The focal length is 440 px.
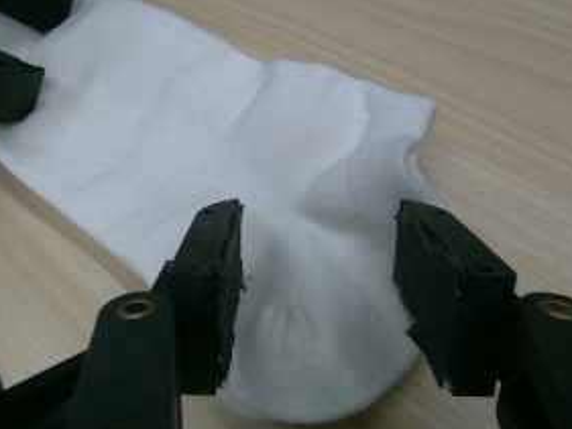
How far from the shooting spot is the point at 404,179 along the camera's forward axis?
9.7 centimetres

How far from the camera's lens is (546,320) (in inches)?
2.48

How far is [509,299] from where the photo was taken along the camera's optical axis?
6.8 centimetres

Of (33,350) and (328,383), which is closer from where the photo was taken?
(328,383)

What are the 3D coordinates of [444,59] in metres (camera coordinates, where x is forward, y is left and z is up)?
(0.155, -0.056, 0.054)

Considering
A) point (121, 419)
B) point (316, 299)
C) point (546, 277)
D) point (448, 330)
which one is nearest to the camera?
point (121, 419)

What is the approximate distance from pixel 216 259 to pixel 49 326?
0.07 m

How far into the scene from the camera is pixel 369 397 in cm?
8.8

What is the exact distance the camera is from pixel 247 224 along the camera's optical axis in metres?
0.10

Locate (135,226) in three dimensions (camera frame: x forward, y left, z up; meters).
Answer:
(0.113, 0.039, -0.003)

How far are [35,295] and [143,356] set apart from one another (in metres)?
0.09

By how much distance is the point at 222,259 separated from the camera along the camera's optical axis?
7.3cm

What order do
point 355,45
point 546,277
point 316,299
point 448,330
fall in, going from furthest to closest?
1. point 355,45
2. point 546,277
3. point 316,299
4. point 448,330

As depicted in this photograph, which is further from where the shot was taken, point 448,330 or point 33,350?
point 33,350

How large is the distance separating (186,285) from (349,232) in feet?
0.14

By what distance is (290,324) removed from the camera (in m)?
0.09

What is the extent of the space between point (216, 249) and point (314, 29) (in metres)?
0.12

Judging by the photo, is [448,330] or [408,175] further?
[408,175]

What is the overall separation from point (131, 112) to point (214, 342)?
0.10 m

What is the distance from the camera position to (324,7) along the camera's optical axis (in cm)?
17.5

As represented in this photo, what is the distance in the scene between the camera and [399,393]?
94 millimetres

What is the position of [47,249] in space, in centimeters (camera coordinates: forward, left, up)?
(13.1, 7.1, -1.0)

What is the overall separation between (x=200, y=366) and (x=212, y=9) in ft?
0.51
